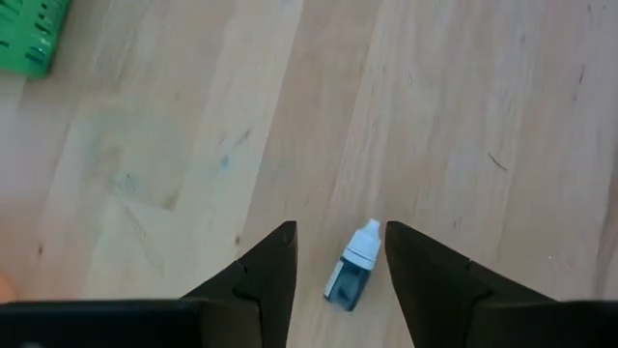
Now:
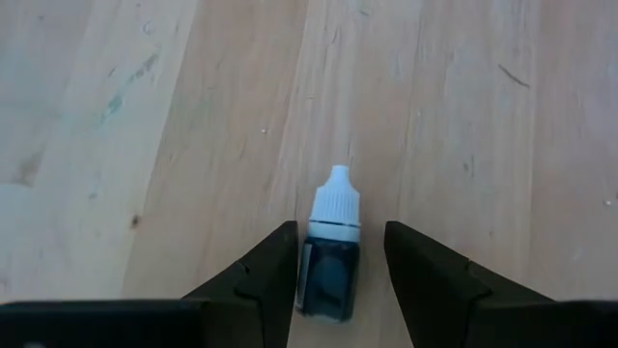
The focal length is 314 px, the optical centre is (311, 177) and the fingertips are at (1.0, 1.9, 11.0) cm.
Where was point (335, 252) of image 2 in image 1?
[355, 271]
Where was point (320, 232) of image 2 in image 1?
[350, 257]
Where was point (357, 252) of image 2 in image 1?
[368, 276]
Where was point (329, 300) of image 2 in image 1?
[344, 297]
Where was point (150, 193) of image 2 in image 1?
[246, 223]
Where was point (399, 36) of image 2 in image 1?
[419, 126]
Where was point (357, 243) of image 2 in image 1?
[370, 271]
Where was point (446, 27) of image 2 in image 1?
[453, 122]
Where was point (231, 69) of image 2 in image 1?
[300, 144]
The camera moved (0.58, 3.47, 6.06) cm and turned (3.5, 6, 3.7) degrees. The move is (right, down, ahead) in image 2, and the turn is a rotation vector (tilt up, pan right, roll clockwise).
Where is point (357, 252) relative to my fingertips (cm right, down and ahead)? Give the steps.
In image 1: (368, 276)
Lens distortion: small
Corrected for the turn = (368, 276) rotated by (-3.5, -6, -3.7) degrees = (342, 293)
Parallax in y = 293 − 252 = 41 px
Pixels from centre = 293 − 177 = 116 px
Depth = (focal length × move down − pixels from centre × move ahead) / parallax = (314 × 3.47 − 116 × 6.06) / 41 = (1089.58 − 702.96) / 41 = 386.62 / 41 = 9.4 cm
Right of the camera = (x − centre x) × depth / focal length = (357 − 311) × 9.4 / 314 = 1.4 cm
Down from the camera = (y − centre y) × depth / focal length = (252 − 177) × 9.4 / 314 = 2.2 cm
Offset = (right, down, depth) − fingertips = (1.4, 2.2, 9.4) − (1.0, 1.9, 11.0) = (0.4, 0.3, -1.6) cm
Between the fingers? yes
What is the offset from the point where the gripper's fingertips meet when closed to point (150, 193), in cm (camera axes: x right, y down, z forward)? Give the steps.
In image 1: (246, 223)
Lens distortion: small
Corrected for the turn = (246, 223) rotated by (-3.5, -6, -3.7) degrees = (214, 250)
Parallax in x = 214 − 150 = 64 px
Pixels from centre = 214 − 311 = -97 px
Depth = (focal length × move right − pixels from centre × move ahead) / parallax = (314 × 0.58 − (-97) × 6.06) / 64 = (182.12 − (-587.82)) / 64 = 769.94 / 64 = 12.0 cm
Right of the camera = (x − centre x) × depth / focal length = (150 − 311) × 12.0 / 314 = -6.2 cm
Down from the camera = (y − centre y) × depth / focal length = (193 − 177) × 12.0 / 314 = 0.6 cm
Offset = (right, down, depth) − fingertips = (-6.2, 0.6, 12.0) − (1.0, 1.9, 11.0) = (-7.2, -1.3, 1.0) cm
Between the fingers? no
